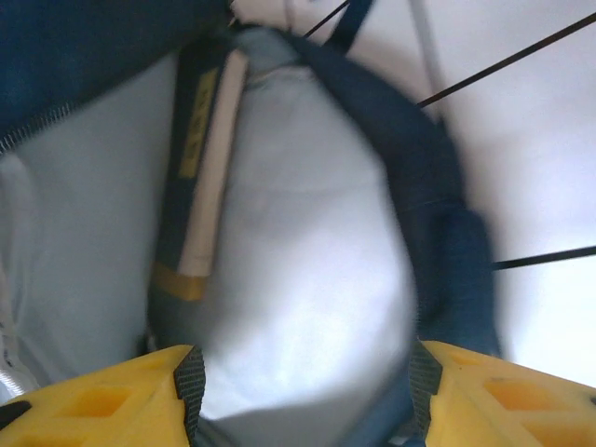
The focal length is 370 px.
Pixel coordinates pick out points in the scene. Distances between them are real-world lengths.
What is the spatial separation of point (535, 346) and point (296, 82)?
0.712ft

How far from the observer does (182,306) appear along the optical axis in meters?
0.326

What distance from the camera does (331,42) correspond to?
0.881 feet

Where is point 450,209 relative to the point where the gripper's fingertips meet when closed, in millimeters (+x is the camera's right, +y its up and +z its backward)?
(76, 43, -94)

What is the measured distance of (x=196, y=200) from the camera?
0.288 m

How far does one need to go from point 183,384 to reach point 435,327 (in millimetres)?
142

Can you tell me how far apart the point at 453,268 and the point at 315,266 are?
3.67 inches

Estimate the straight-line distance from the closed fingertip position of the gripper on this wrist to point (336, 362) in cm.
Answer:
15.5

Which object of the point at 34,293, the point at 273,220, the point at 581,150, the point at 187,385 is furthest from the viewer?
the point at 273,220

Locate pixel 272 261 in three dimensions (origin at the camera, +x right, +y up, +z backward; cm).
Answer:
(-1.9, -2.5, -27.2)

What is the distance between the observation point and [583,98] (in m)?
0.162

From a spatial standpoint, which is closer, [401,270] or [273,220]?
[401,270]

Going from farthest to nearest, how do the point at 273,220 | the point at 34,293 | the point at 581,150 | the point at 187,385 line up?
1. the point at 273,220
2. the point at 34,293
3. the point at 581,150
4. the point at 187,385

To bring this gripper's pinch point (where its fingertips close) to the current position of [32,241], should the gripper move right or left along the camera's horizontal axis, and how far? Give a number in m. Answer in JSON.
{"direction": "left", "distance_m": 0.148}

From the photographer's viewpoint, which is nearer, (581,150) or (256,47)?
(581,150)

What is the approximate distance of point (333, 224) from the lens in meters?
0.240

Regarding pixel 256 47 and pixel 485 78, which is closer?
pixel 485 78

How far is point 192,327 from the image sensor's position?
0.323 metres

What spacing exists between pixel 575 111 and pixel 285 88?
178 mm

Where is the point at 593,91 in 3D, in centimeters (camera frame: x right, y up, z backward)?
(13.0, 6.0, -16.0)

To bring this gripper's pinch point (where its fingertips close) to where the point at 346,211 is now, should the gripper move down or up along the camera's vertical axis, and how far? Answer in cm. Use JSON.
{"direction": "up", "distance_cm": 4.4}

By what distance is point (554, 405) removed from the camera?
0.061 metres

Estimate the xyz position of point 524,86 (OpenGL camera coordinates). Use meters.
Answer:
(0.111, 0.069, -0.179)

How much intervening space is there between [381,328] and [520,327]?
0.071 m

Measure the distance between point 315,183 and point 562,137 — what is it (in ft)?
0.454

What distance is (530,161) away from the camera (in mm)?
176

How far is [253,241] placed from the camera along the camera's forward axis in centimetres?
28.5
